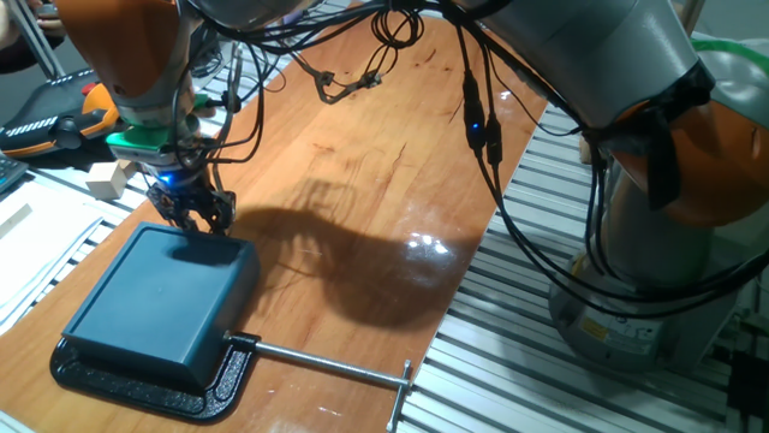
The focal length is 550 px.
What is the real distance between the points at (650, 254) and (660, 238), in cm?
2.2
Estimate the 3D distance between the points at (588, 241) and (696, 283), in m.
0.13
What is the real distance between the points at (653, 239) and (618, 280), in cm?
6.5
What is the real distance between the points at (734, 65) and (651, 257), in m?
0.23
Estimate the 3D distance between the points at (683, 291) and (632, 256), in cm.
7.1
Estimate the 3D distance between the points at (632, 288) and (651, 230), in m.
0.07
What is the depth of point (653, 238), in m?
0.66
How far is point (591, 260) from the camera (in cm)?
71.1
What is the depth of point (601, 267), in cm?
69.7
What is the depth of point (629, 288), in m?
0.68
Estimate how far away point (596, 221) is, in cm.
70.8
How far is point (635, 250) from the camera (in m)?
0.67
